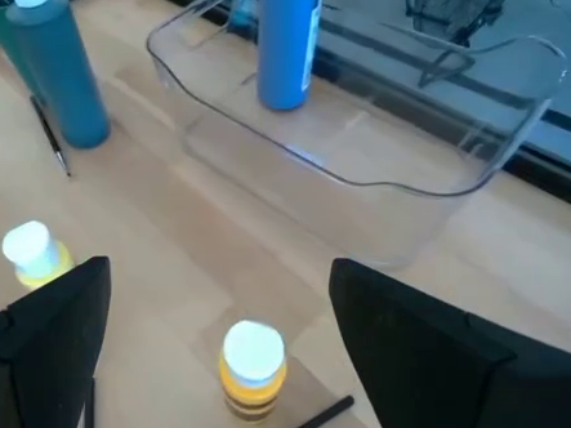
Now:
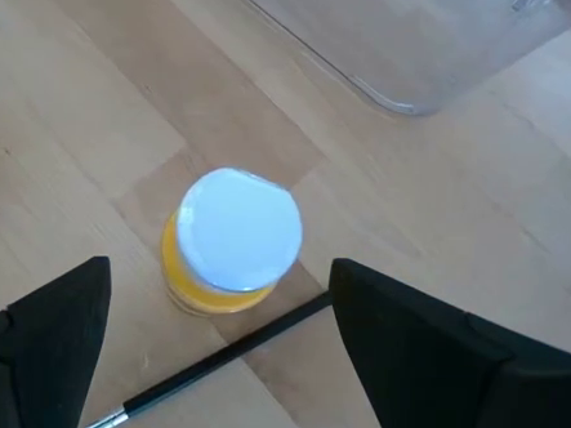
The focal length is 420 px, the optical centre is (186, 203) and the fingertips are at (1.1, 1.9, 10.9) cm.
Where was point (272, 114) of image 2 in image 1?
[291, 278]
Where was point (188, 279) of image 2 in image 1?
[234, 377]
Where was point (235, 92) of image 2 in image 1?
[264, 265]
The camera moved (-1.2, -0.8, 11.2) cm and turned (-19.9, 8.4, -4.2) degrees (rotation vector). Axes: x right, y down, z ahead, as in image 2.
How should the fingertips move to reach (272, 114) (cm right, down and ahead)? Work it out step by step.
Same point in image 1: (291, 278)
Lens distortion: small
With the camera's turn undone = (291, 278) rotated by (19.9, -8.4, 4.2) degrees = (226, 136)
Shift in x = 226 - 272 = -46 px
Pixels from centre = 226 - 186 = 40 px
Depth = (focal length * move right - pixels from centre * move ahead) / shift = (420 * (-1.2) - 40 * 11.2) / (-46) = (-504 - 448) / (-46) = -952 / (-46) = 20.7 cm
Right of the camera = (x - centre x) * depth / focal length = (272 - 186) * 20.7 / 420 = 4.2 cm
Down from the camera = (y - centre y) * depth / focal length = (114 - 203) * 20.7 / 420 = -4.4 cm
Offset = (right, down, depth) - fingertips = (4.2, -4.4, 20.7) - (1.1, 1.9, 10.9) = (3.1, -6.3, 9.8) cm
Between the fingers? no
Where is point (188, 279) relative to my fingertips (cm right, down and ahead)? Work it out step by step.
Same point in image 1: (234, 377)
Lens distortion: small
With the camera's turn undone = (234, 377) rotated by (19.9, -8.4, 4.2) degrees = (164, 222)
Shift in y = 222 - 279 = -57 px
Pixels from centre = 222 - 203 = 19 px
Depth = (focal length * move down - pixels from centre * move ahead) / shift = (420 * (-0.8) - 19 * 11.2) / (-57) = (-336 - 212.8) / (-57) = -548.8 / (-57) = 9.6 cm
Right of the camera = (x - centre x) * depth / focal length = (188 - 186) * 9.6 / 420 = 0.0 cm
Down from the camera = (y - centre y) * depth / focal length = (279 - 203) * 9.6 / 420 = 1.7 cm
Offset = (right, down, depth) - fingertips = (0.0, 1.7, 9.6) - (1.1, 1.9, 10.9) = (-1.1, -0.2, -1.3) cm
Between the fingers? yes
